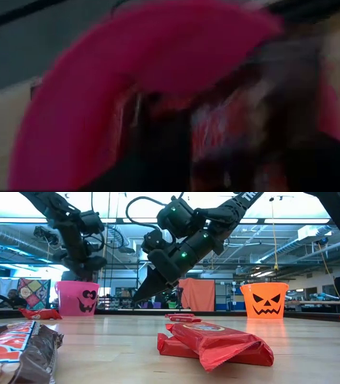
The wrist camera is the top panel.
How far into the scene is pixel (127, 185), counting from the camera, in cm? Roughly is fine. Write numbers in words. six centimetres
Verify: pixel (53, 172) has smaller depth from the camera than the blurred brown candy located at (279, 93). (yes/no) no
Looking at this photo, what's the depth of pixel (39, 13), in cm? Roughly is fine. Write numbers in words. one hundred fifty-eight centimetres
What's the camera's distance to pixel (8, 29), in cm? Roughly is fine. Write numbers in words. one hundred sixty-two centimetres
distance camera pixel (67, 11)
Answer in cm. Roughly is fine. Write numbers in words. one hundred fifty-two centimetres
